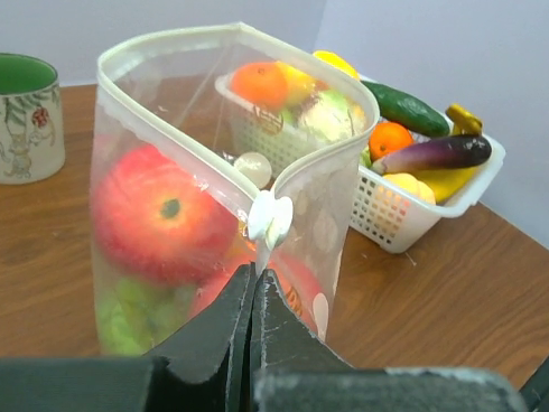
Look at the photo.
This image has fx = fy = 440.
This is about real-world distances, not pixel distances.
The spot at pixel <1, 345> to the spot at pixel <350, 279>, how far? Between the spot at pixel <1, 345> and the spot at pixel <350, 279>, the distance is 332 millimetres.
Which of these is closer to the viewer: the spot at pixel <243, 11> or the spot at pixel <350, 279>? Depth-wise, of the spot at pixel <243, 11> and the spot at pixel <350, 279>, the nearer is the spot at pixel <350, 279>.
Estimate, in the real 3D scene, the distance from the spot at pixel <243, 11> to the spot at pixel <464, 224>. As the crow flies, the spot at pixel <243, 11> to the spot at pixel <464, 224> is 529 millimetres.
